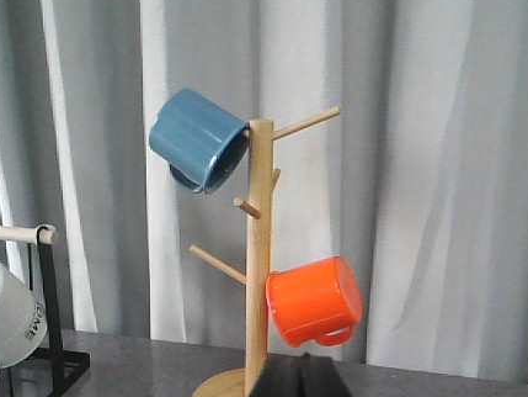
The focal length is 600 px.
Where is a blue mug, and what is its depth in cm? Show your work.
Pixel: (200, 138)
Endpoints: (156, 119), (235, 165)
Span in pixels = sqrt((235 - 156)^2 + (165 - 119)^2) = 91 px
Real span: about 8.1 cm
Distance from the camera = focal length * real span / span in pixels = 600 * 8.1 / 91 = 53.4 cm
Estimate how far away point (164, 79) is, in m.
0.651
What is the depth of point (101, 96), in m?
0.698
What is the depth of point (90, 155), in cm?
70.8
